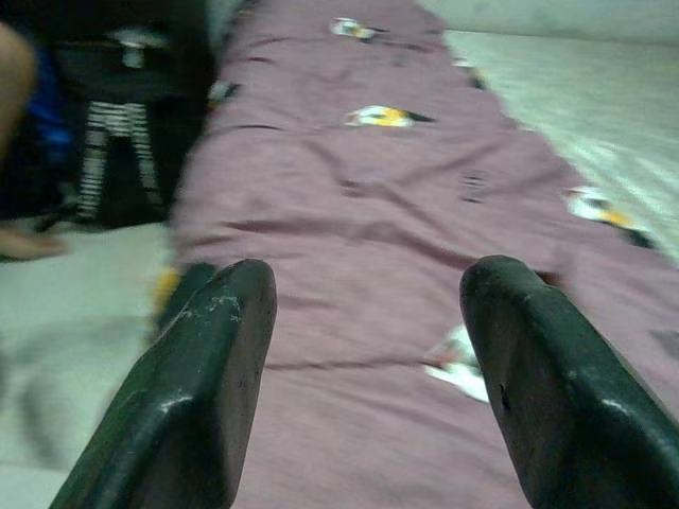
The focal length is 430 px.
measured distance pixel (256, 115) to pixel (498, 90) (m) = 0.531
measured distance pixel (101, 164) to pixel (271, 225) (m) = 0.721
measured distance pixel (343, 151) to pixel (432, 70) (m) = 0.406
